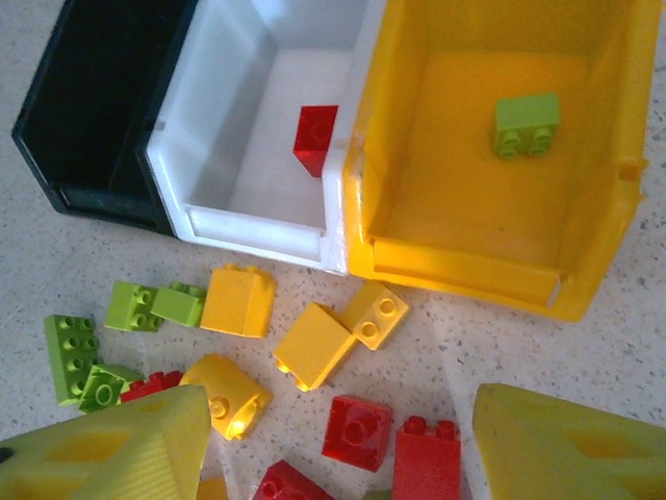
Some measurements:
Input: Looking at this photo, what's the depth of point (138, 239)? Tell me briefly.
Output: The distance from the camera to point (138, 239) is 32.2 centimeters.
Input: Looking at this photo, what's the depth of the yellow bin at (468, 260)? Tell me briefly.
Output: The distance from the camera to the yellow bin at (468, 260) is 20.1 centimeters.
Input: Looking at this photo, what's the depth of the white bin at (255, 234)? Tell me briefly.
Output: The distance from the camera to the white bin at (255, 234) is 24.7 centimeters.
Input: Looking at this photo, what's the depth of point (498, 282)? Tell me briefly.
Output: The distance from the camera to point (498, 282) is 20.0 centimeters.
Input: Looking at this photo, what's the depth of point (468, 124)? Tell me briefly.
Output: The distance from the camera to point (468, 124) is 25.9 centimeters.
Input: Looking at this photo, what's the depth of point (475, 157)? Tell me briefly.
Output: The distance from the camera to point (475, 157) is 25.3 centimeters.
